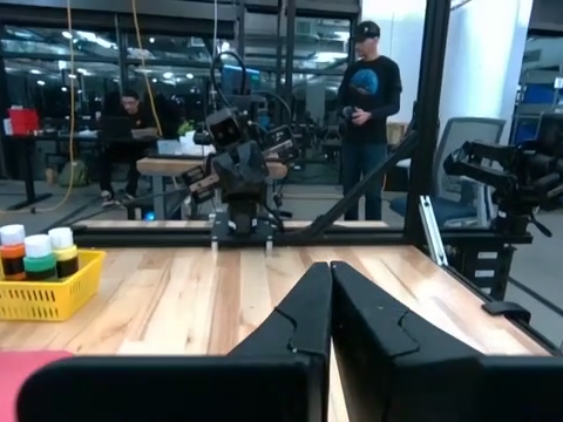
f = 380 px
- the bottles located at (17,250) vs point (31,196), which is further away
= point (31,196)
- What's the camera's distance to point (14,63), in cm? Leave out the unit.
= 447.6
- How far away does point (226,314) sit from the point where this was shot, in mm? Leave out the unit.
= 510
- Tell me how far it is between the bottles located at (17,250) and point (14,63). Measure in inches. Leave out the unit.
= 200.9
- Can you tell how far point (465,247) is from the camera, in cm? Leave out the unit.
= 80.9
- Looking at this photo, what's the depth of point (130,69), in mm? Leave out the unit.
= 4514
